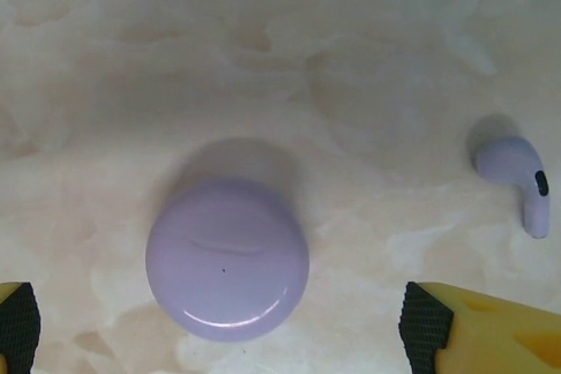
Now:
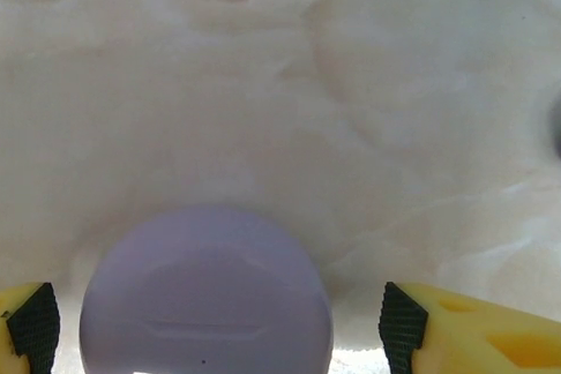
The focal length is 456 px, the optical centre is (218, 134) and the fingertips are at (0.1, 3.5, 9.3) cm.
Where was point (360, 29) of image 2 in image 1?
[343, 74]
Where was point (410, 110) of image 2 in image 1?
[373, 129]
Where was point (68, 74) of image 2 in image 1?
[152, 89]
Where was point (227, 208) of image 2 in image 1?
[246, 182]
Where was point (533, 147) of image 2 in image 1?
[457, 160]
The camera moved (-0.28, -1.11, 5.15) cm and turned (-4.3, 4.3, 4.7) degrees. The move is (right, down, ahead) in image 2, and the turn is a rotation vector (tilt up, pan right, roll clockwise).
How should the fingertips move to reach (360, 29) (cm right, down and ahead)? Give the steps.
Match in image 1: (343, 74)
Lens distortion: small
Without the rotation = (343, 74) rotated by (4.3, -4.3, -4.7) degrees = (302, 31)
Shift in x = 302 - 360 = -58 px
Pixels from centre = 302 - 218 = 84 px
Depth = (focal length × move right - pixels from centre × move ahead) / shift = (456 × (-0.28) - 84 × 5.15) / (-58) = (-127.68 - 432.6) / (-58) = -560.28 / (-58) = 9.7 cm
Right of the camera = (x - centre x) × depth / focal length = (360 - 218) × 9.7 / 456 = 3.0 cm
Down from the camera = (y - centre y) × depth / focal length = (29 - 134) × 9.7 / 456 = -2.2 cm
Offset = (right, down, depth) - fingertips = (3.0, -2.2, 9.7) - (0.1, 3.5, 9.3) = (2.9, -5.7, 0.4) cm
Would closing now pinch that exact spot? no
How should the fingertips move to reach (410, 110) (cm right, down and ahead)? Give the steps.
Match in image 1: (373, 129)
Lens distortion: small
Without the rotation = (373, 129) rotated by (4.3, -4.3, -4.7) degrees = (334, 84)
Shift in x = 334 - 410 = -76 px
Pixels from centre = 334 - 218 = 116 px
Depth = (focal length × move right - pixels from centre × move ahead) / shift = (456 × (-0.28) - 116 × 5.15) / (-76) = (-127.68 - 597.4) / (-76) = -725.08 / (-76) = 9.5 cm
Right of the camera = (x - centre x) × depth / focal length = (410 - 218) × 9.5 / 456 = 4.0 cm
Down from the camera = (y - centre y) × depth / focal length = (110 - 134) × 9.5 / 456 = -0.5 cm
Offset = (right, down, depth) - fingertips = (4.0, -0.5, 9.5) - (0.1, 3.5, 9.3) = (3.9, -4.0, 0.2) cm
Would closing now pinch that exact spot? no
